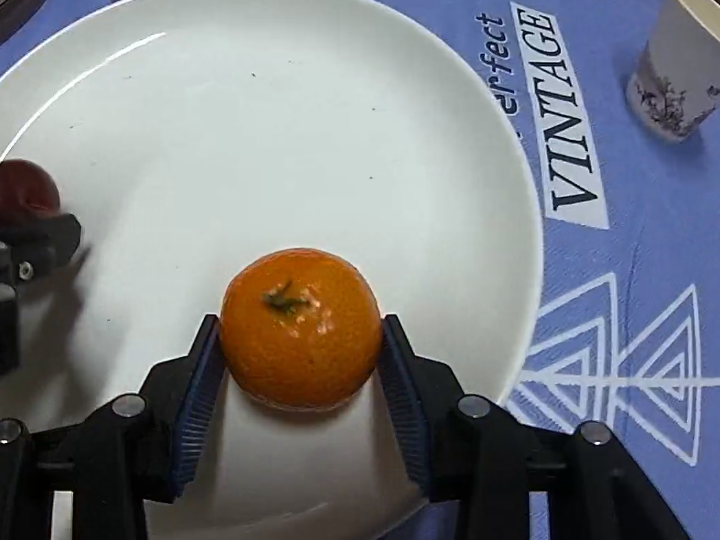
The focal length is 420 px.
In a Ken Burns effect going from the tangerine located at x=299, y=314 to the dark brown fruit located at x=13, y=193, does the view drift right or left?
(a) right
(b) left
b
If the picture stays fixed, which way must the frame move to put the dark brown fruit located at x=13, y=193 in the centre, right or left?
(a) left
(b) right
a
